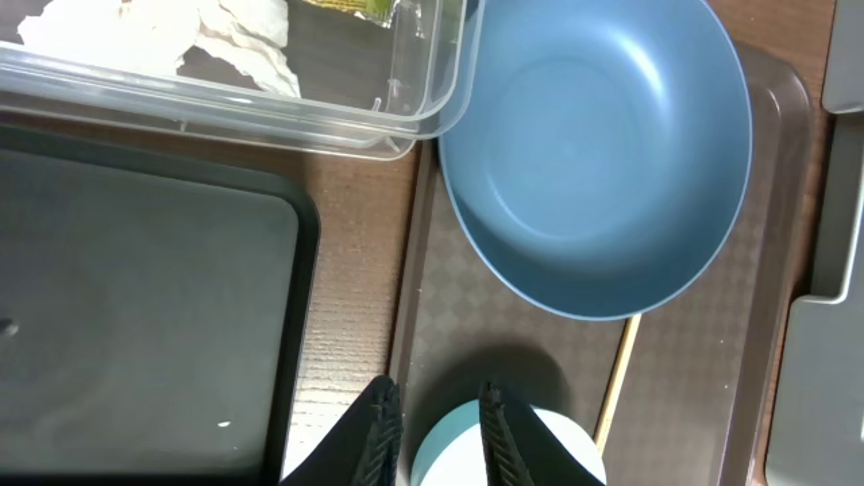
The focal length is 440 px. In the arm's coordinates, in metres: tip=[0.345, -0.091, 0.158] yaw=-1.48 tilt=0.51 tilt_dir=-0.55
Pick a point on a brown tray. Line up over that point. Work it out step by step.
Brown tray: at (475, 335)
Where the gripper would land: (343, 286)
Offset right in the picture ≈ 0.082 m
Offset up in the picture ≈ -0.034 m
Picture right, in the arm's axes = (cos(yaw), sin(yaw)) = (cos(-1.48), sin(-1.48)) = (0.091, -0.996)
Picture up, in the arm's axes = (-sin(yaw), cos(yaw)) = (0.996, 0.091)
Move = offset right × picture right + offset up × picture up = 0.082 × (0.091, -0.996) + (-0.034) × (0.996, 0.091) = (-0.026, -0.085) m
Target = tip + move = (0.345, -0.091) + (-0.026, -0.085) = (0.319, -0.176) m
Length of the move = √((-0.026)² + (-0.085)²) = 0.089 m
Lined up already (within 0.02 m)? 0.089 ≥ 0.02, so no
